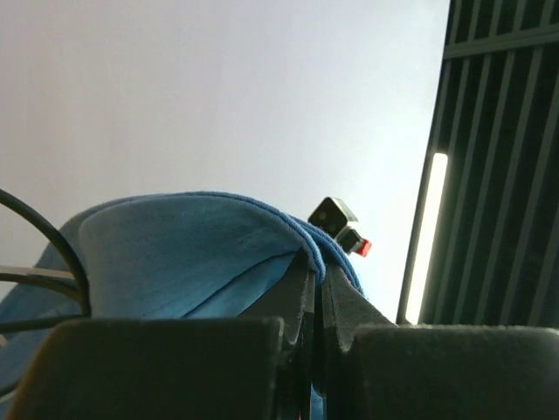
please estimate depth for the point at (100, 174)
69.2 centimetres
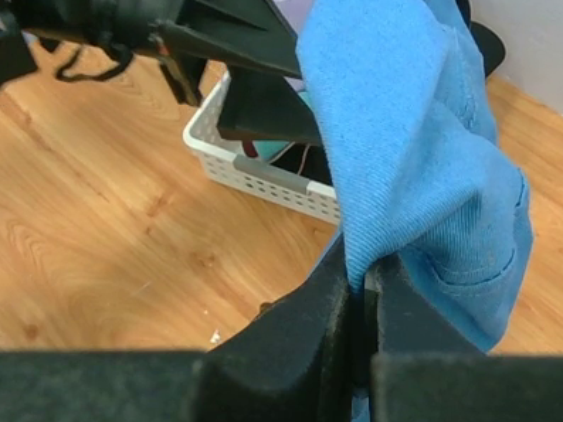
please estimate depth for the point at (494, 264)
13.9 centimetres
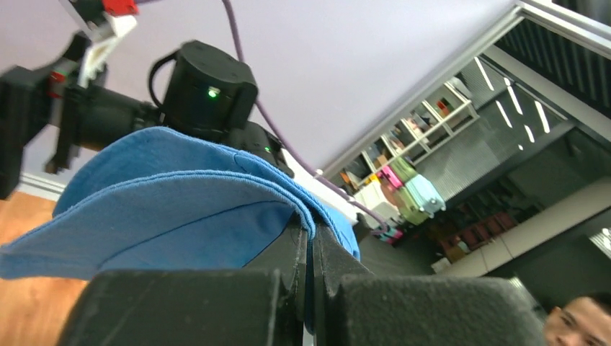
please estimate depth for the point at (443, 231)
396.1 centimetres
